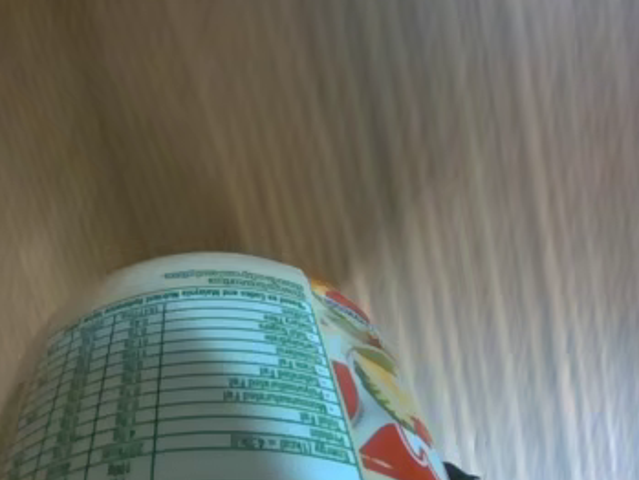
point (297, 312) depth from viewpoint	3 in
point (293, 21) depth	5 in
point (572, 70) camera depth	6 in
estimated 3D distance, point (77, 22) to point (235, 222)	2 in
camera-to-point (167, 114) distance	5 in
